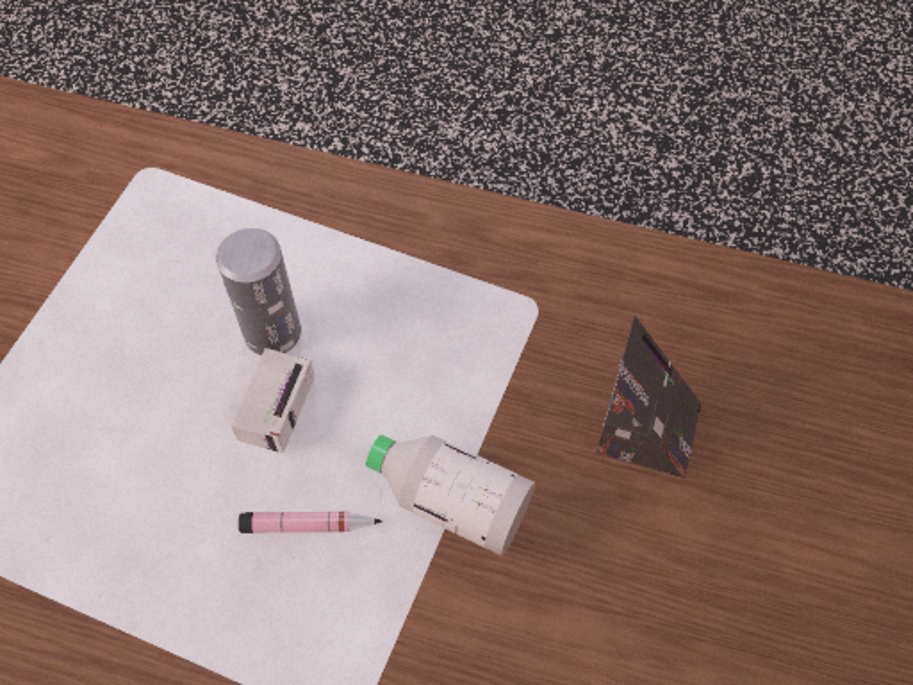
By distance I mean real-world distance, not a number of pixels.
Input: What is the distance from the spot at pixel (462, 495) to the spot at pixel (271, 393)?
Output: 0.20 meters.
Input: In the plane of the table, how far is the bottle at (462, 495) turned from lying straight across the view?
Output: 27°.
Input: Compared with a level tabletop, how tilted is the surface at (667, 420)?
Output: 56°.
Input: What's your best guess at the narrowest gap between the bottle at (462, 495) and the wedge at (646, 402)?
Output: 0.07 meters.
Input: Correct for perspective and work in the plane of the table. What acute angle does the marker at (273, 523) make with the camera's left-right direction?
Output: 1°.
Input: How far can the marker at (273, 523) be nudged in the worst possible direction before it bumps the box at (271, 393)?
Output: 0.06 meters.
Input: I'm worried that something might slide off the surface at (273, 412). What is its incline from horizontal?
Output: 0°.
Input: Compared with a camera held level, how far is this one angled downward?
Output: 61°.
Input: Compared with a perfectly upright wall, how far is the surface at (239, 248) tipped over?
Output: 90°.
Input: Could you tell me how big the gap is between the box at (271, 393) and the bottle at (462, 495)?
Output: 0.08 meters.
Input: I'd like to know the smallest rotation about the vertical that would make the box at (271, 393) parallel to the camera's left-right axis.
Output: 73°.
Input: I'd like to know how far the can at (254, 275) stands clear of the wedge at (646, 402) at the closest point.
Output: 0.29 meters.
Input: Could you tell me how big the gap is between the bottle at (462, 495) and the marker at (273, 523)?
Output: 0.02 meters.
